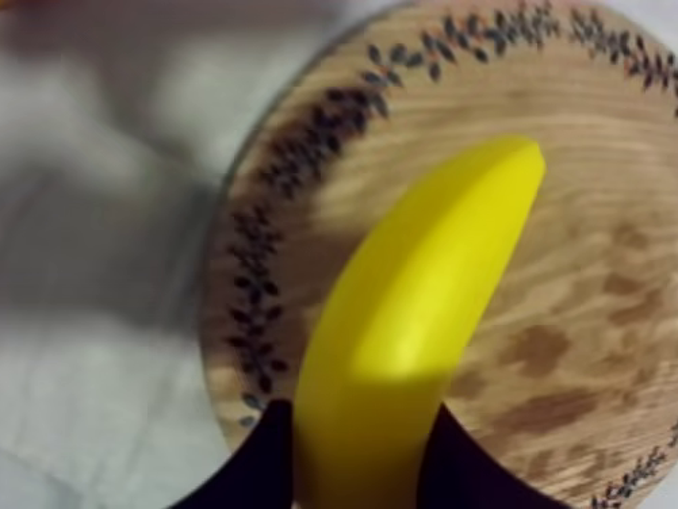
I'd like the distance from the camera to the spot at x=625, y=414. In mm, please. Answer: Roughly 274 mm from the viewpoint.
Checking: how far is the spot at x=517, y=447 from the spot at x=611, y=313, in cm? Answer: Best guess: 9.1 cm.
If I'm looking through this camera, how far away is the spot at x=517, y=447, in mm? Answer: Its depth is about 266 mm.
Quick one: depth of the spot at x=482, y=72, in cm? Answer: Looks like 22.5 cm.
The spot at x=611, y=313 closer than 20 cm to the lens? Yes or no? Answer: No
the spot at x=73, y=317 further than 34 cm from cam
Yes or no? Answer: No
